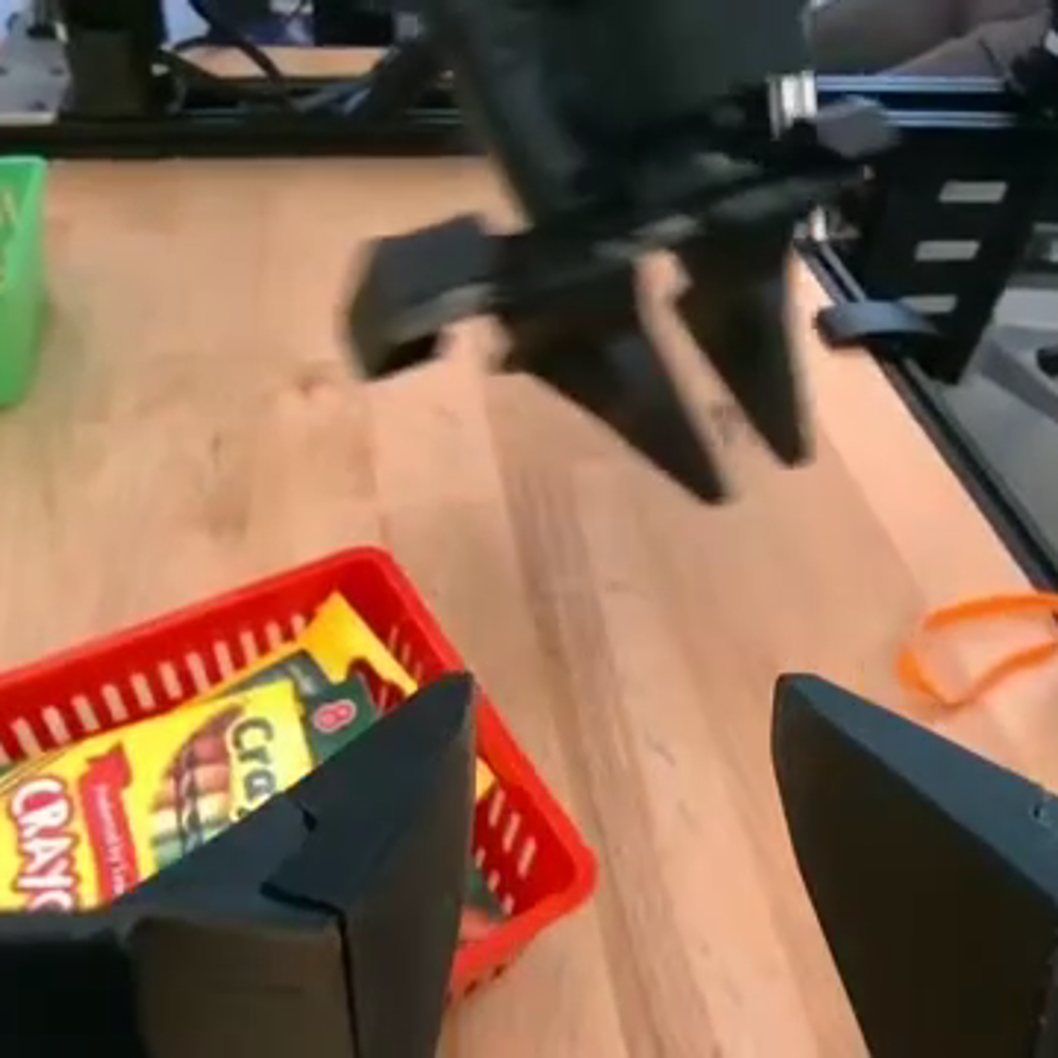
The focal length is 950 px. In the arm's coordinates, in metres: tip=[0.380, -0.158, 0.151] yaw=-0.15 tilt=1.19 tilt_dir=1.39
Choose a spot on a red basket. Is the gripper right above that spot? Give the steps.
Red basket: pixel (113, 680)
Going straight down, the gripper lands: below the picture
Gap right in the picture ≈ -0.107 m
Gap up in the picture ≈ 0.081 m
Picture right, in the arm's axes = (cos(yaw), sin(yaw)) = (cos(-0.15), sin(-0.15)) = (0.989, -0.149)
Picture up, in the arm's axes = (-sin(yaw), cos(yaw)) = (0.149, 0.989)
Move = gap right × picture right + gap up × picture up = -0.107 × (0.989, -0.149) + 0.081 × (0.149, 0.989) = (-0.094, 0.096) m
Goal = tip + move = (0.380, -0.158) + (-0.094, 0.096) = (0.286, -0.062) m
Distance to move = √((-0.094)² + 0.096²) = 0.134 m
Lined up (within 0.02 m)? 0.134 ≥ 0.02, so no
